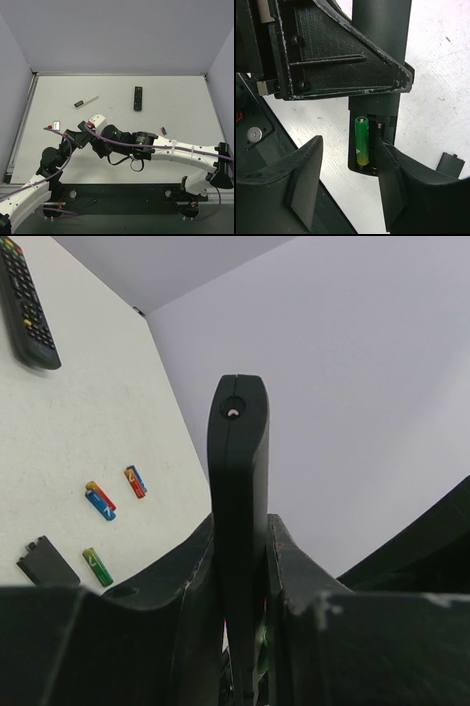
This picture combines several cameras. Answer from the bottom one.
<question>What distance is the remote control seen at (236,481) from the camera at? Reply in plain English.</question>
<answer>3.2 inches from the camera.</answer>
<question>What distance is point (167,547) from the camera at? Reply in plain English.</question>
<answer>22.3 inches from the camera.</answer>
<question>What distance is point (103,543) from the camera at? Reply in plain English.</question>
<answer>17.0 inches from the camera.</answer>
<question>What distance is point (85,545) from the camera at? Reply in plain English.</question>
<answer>15.8 inches from the camera.</answer>
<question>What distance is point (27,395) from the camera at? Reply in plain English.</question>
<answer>16.3 inches from the camera.</answer>
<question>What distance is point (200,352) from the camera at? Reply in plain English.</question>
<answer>35.5 inches from the camera.</answer>
